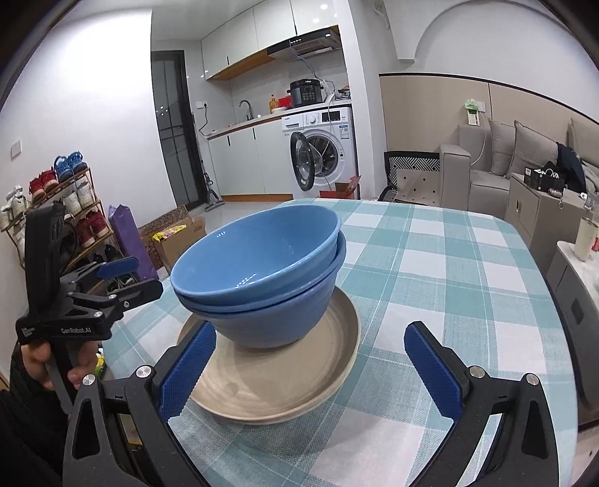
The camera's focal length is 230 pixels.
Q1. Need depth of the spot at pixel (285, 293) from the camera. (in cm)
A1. 14.6 cm

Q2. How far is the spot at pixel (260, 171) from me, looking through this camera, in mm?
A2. 2233 mm

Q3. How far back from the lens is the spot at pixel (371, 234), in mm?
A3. 456 mm

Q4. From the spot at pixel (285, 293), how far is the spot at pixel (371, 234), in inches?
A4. 13.7 in

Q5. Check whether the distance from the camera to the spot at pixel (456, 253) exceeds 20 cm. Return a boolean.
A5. True

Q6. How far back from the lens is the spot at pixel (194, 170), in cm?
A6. 234.4 cm

